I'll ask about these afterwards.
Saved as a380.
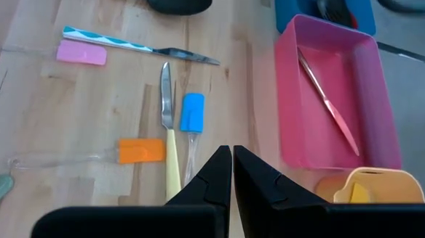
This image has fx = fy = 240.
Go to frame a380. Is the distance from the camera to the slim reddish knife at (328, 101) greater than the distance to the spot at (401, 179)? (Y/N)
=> Y
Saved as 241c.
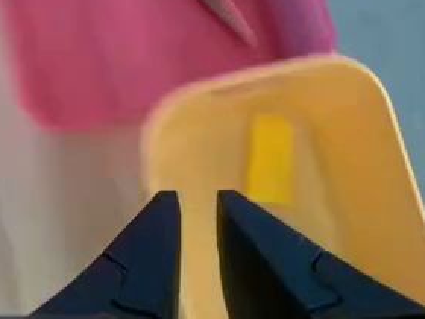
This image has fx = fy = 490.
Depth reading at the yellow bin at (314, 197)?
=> Depth: 34.8 centimetres.
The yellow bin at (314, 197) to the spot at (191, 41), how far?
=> Approximately 13.5 centimetres.
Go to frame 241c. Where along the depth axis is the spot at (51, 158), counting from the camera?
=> Roughly 29.8 centimetres.
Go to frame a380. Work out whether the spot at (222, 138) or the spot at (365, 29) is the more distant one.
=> That would be the spot at (365, 29).
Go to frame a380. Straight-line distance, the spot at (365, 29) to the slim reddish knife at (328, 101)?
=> Somewhere around 17.5 centimetres.
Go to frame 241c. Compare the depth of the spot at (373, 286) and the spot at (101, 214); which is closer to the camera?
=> That's the spot at (373, 286).
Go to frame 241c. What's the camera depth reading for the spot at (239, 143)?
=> Somewhere near 33.4 centimetres.
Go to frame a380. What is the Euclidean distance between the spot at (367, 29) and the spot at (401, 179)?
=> Close to 28.8 centimetres.
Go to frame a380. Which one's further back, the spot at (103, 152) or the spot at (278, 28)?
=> It's the spot at (278, 28).
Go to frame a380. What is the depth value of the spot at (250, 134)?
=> The depth is 37.3 centimetres.
